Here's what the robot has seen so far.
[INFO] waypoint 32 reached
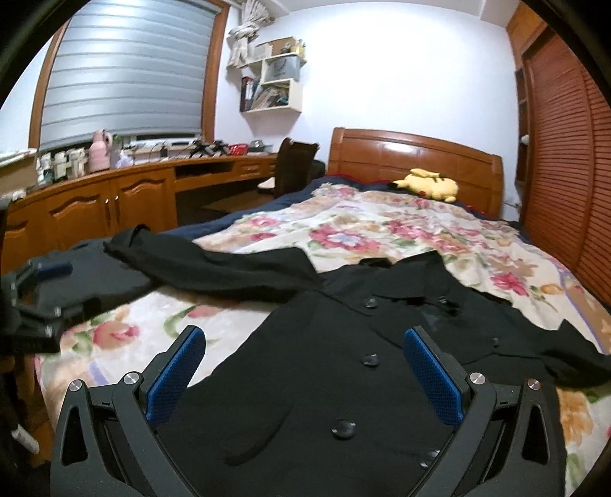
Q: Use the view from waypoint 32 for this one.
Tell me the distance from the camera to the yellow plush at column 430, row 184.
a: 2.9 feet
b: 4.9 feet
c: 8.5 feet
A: b
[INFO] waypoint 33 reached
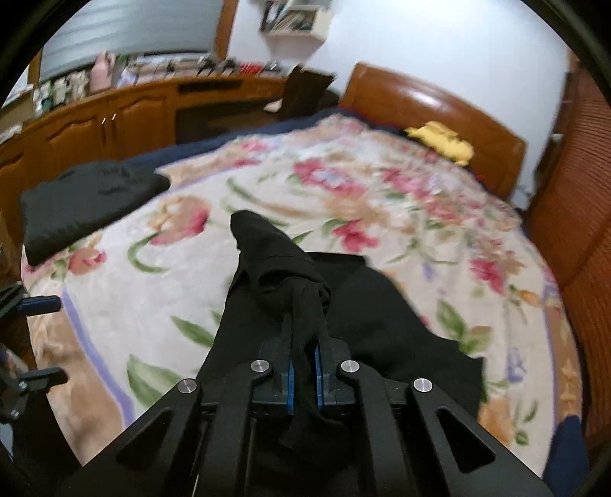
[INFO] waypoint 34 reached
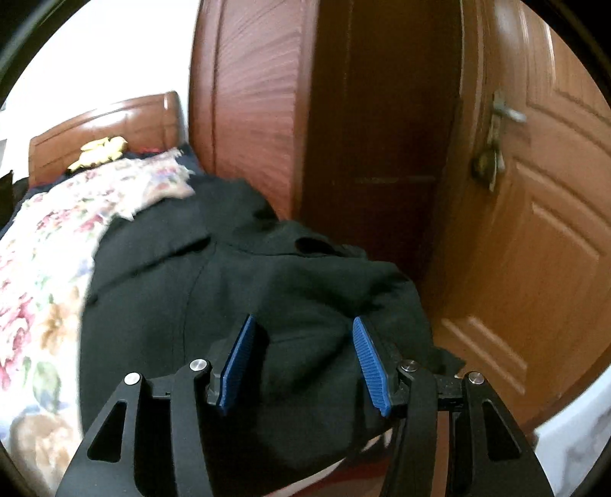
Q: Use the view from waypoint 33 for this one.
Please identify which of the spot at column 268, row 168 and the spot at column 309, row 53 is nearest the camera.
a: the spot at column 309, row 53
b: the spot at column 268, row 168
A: b
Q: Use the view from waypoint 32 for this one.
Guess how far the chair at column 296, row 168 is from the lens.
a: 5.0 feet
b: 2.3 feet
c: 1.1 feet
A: a
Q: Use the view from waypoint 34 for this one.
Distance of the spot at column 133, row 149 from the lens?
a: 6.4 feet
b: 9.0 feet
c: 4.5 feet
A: c
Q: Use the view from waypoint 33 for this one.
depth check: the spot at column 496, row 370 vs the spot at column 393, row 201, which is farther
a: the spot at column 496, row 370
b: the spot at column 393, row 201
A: b
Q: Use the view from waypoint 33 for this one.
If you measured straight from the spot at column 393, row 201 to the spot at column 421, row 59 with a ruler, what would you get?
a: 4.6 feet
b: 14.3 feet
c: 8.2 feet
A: a
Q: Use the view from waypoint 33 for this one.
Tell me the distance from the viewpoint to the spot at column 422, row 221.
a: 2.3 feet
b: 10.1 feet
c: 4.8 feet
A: a
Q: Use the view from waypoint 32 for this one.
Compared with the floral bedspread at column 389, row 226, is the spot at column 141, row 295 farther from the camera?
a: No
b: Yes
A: a
